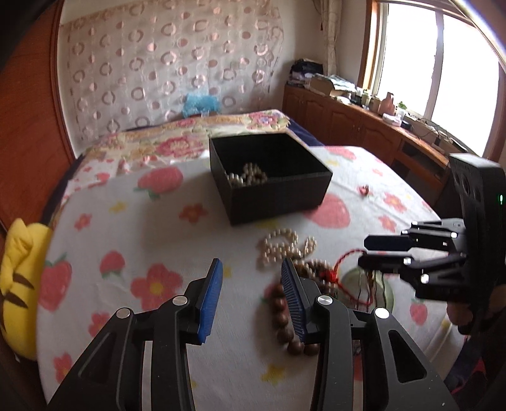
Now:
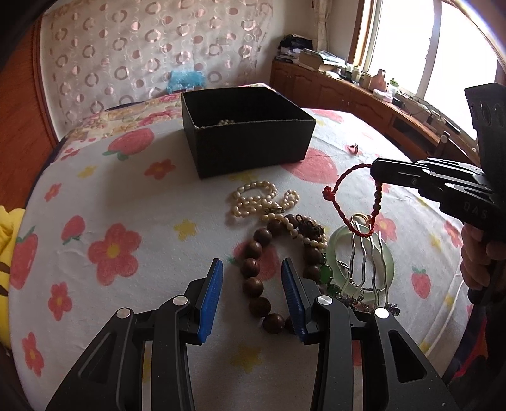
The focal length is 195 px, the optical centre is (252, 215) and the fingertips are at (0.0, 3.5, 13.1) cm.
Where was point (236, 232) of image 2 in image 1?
[266, 276]
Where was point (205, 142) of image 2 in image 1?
[240, 197]
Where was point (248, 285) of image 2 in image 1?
[277, 319]
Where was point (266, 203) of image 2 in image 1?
[290, 250]
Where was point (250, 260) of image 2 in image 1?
[278, 299]
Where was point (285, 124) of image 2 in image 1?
[306, 180]
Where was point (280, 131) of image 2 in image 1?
[302, 186]
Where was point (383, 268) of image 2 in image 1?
[384, 302]
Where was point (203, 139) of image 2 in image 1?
[237, 196]
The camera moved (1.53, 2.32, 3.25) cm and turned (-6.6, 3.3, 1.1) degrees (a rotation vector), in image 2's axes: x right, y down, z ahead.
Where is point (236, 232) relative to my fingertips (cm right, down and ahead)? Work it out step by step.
Same point in image 1: (266, 276)
Lens distortion: too large to triangulate
Depth ≈ 15.3 cm
Right of the camera = (x - centre x) · depth / focal length = (236 - 252) · 15.3 / 195 = -1.3 cm
Down from the camera = (y - centre y) · depth / focal length = (232 - 215) · 15.3 / 195 = 1.3 cm
Offset = (right, down, depth) - fingertips = (-1.3, 1.3, 15.3) - (0.0, 3.5, 13.1) = (-1.3, -2.2, 2.2) cm
Between the fingers? no
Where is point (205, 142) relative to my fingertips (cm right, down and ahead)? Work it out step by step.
Same point in image 1: (240, 197)
Lens distortion: too large to triangulate
Depth ≈ 15.4 cm
Right of the camera ≈ -4.0 cm
Down from the camera ≈ -6.2 cm
Offset = (right, down, depth) - fingertips = (-4.0, -6.2, 15.4) - (0.0, 3.5, 13.1) = (-4.0, -9.7, 2.3) cm
Between the fingers? no
